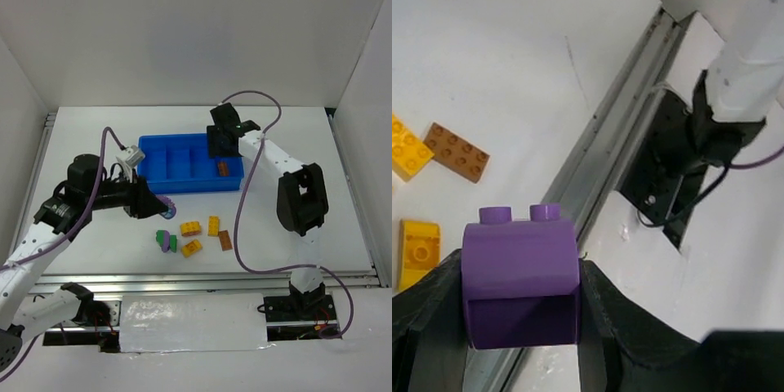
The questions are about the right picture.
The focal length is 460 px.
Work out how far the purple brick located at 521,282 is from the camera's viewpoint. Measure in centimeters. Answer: Estimated at 11.9 centimeters.
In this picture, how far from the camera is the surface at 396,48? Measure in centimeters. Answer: Roughly 42.7 centimeters.
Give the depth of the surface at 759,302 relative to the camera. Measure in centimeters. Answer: Maybe 65.6 centimeters.
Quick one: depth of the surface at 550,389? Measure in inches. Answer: I'd say 16.5 inches.
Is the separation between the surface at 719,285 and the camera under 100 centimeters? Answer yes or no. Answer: Yes.
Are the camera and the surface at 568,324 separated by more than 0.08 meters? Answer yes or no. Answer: Yes.
